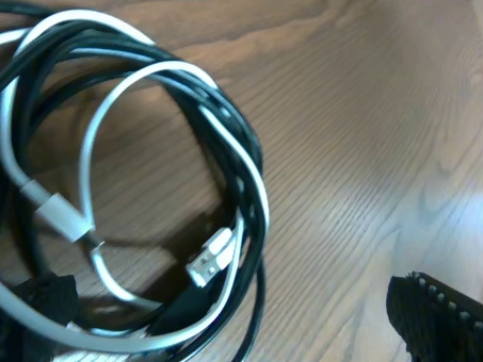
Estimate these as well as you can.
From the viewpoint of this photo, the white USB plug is 15 centimetres away.
